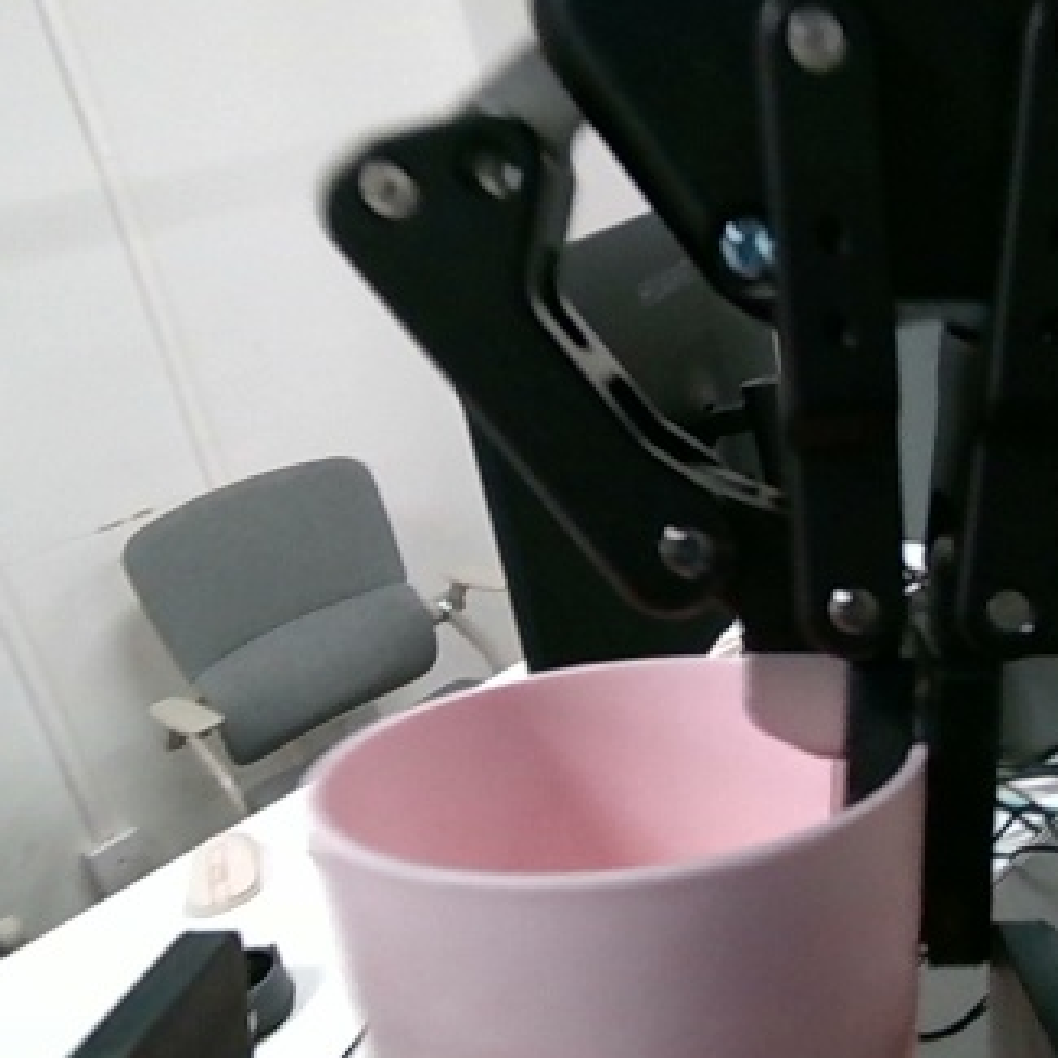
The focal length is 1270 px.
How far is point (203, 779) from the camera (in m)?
2.29
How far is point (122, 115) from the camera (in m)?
2.13
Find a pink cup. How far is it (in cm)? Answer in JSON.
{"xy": [629, 952], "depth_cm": 11.5}
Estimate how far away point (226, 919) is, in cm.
104.1
